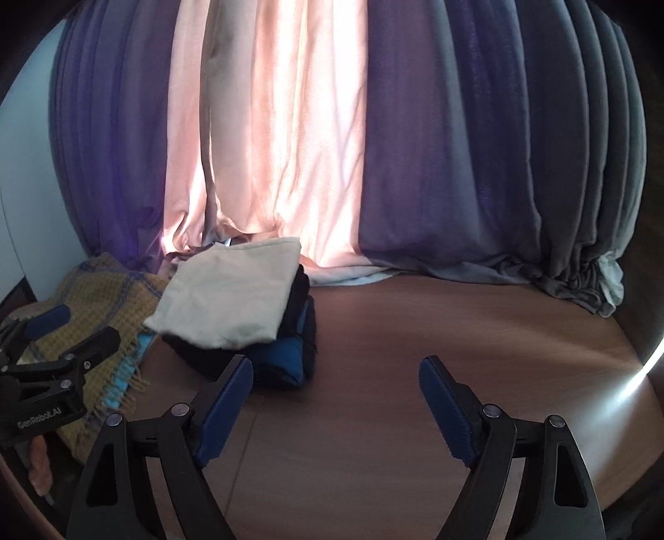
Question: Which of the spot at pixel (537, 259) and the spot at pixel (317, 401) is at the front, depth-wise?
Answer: the spot at pixel (317, 401)

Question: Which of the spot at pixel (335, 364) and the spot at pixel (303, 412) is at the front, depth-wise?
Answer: the spot at pixel (303, 412)

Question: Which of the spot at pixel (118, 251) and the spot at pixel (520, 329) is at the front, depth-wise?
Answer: the spot at pixel (520, 329)

